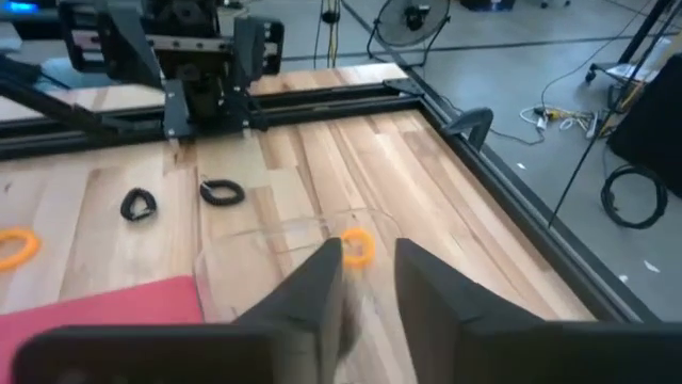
Relative to my fingertips, how far to the side is the black spring keychain at <139, 193>?
a. 26.4 cm left
b. 26.4 cm right

a. 26.4 cm left

The black spring keychain at <139, 193> is how far from the camera?
a. 6.0 cm
b. 43.4 cm
c. 11.6 cm
d. 22.5 cm

b. 43.4 cm

